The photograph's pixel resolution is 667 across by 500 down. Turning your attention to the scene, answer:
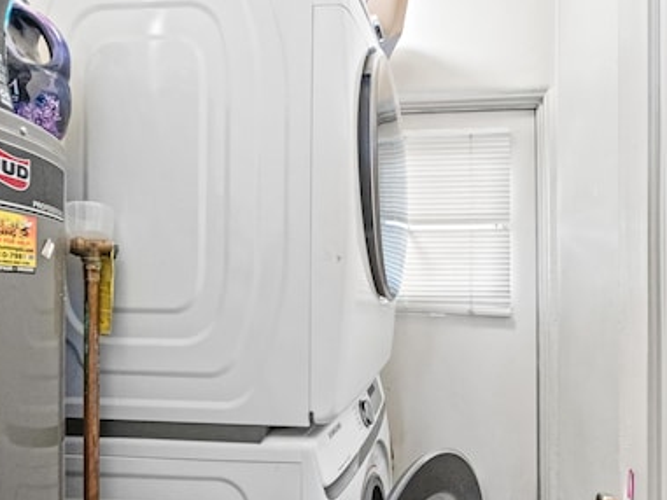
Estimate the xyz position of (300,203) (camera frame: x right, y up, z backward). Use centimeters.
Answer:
(-5, 7, -85)

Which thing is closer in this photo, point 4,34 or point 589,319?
point 4,34

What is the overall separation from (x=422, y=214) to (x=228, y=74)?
4.23ft

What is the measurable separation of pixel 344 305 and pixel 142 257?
36 centimetres

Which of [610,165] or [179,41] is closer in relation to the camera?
[179,41]

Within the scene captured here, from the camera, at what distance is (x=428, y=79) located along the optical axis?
6.51 feet

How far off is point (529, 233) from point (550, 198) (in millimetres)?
173

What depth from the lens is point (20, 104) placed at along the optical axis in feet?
2.74

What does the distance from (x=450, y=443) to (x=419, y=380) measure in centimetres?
30

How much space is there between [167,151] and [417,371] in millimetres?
1443

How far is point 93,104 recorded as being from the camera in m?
0.96

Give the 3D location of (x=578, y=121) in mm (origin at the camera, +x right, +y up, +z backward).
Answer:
(766, 402, -1446)

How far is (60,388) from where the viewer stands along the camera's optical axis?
31.2 inches

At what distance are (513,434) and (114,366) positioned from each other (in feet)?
5.20

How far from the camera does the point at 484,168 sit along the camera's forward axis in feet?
6.59

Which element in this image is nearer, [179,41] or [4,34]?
[4,34]

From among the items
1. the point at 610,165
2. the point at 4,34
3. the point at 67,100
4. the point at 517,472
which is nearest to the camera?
the point at 4,34

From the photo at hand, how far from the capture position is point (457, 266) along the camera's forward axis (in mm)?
1996

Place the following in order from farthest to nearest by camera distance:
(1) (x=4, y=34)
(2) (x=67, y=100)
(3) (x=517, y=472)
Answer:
(3) (x=517, y=472) → (2) (x=67, y=100) → (1) (x=4, y=34)

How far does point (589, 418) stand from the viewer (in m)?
1.27

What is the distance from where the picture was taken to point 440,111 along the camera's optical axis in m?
2.05

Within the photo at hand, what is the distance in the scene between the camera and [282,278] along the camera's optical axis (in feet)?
2.76

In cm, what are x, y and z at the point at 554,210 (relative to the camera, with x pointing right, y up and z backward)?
(87, 16, -182)
